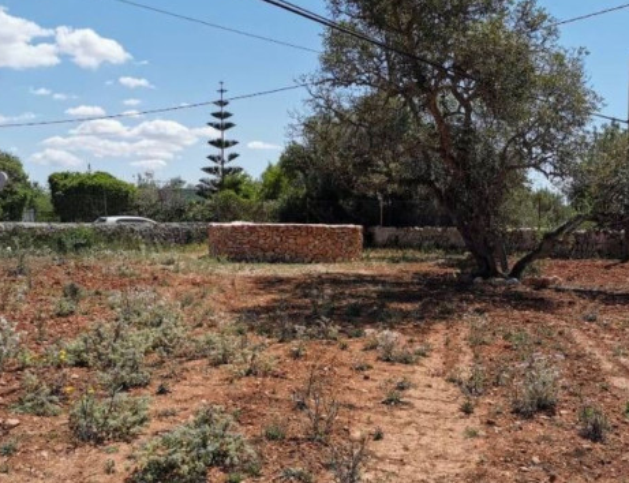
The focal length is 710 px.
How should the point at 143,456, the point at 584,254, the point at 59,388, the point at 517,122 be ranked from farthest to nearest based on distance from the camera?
the point at 584,254 → the point at 517,122 → the point at 59,388 → the point at 143,456

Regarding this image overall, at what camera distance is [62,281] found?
1116 centimetres

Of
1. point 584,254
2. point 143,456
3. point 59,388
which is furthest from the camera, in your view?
point 584,254

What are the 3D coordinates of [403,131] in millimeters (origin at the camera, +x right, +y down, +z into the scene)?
(1808, -2234, 14461)

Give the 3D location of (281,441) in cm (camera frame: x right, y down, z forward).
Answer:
(-23, 138, 488)

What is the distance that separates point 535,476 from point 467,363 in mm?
3198

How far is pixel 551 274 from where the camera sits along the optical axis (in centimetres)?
1738

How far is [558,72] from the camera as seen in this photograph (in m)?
13.4

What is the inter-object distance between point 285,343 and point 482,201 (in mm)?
7679

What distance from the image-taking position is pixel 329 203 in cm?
2493

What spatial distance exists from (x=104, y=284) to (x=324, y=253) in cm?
878

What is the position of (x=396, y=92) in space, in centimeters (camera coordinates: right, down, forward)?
(158, -288, 1374)

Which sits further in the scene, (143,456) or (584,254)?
(584,254)

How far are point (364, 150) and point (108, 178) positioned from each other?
21295mm

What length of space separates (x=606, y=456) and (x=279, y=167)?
3000cm

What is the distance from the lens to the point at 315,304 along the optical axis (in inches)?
447

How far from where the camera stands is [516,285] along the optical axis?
14479 mm

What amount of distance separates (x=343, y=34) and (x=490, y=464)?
1066 cm

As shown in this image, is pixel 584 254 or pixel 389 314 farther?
pixel 584 254

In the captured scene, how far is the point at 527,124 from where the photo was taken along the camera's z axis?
13.4m

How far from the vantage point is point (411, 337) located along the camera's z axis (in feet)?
29.8

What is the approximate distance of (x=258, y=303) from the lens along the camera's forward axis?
37.3 feet

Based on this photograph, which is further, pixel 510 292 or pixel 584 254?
pixel 584 254
